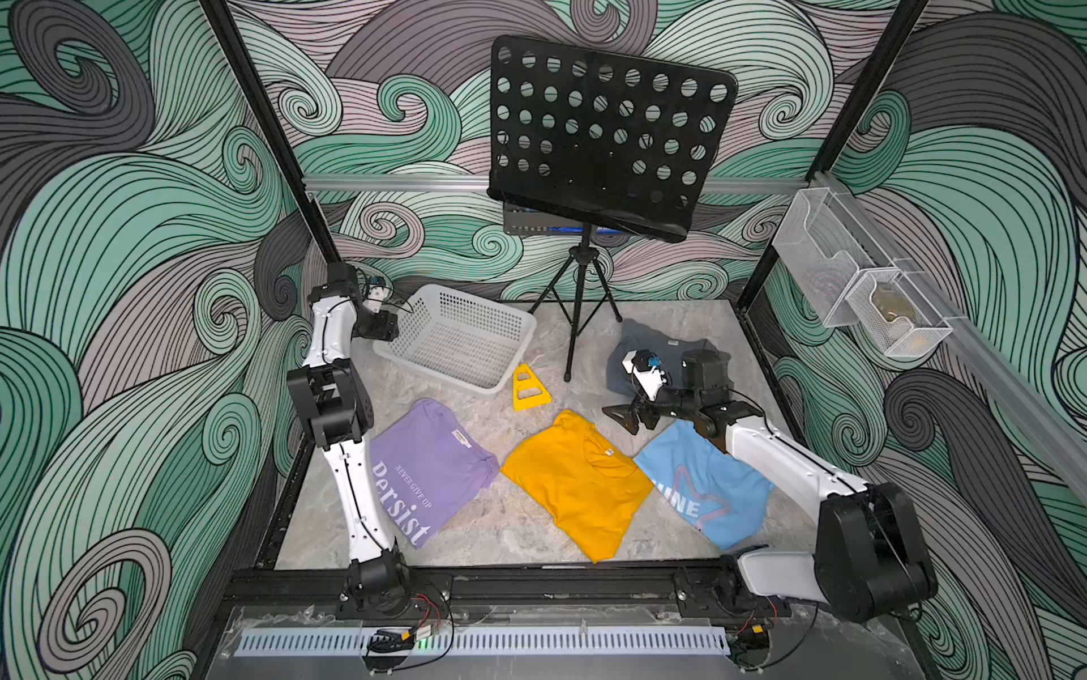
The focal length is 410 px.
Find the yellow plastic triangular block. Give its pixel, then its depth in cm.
(529, 392), 102.6 cm
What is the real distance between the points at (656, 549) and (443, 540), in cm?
41.8
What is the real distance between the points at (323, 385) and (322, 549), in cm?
38.6
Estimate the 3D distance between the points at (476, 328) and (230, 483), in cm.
62.8
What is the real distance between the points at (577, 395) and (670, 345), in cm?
30.2
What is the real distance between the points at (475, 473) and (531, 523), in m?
0.155
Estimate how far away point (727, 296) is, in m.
1.267
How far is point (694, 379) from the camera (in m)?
0.698
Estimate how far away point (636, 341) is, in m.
1.088
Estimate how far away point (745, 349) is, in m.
1.140
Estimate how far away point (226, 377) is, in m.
0.760
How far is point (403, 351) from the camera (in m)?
1.087
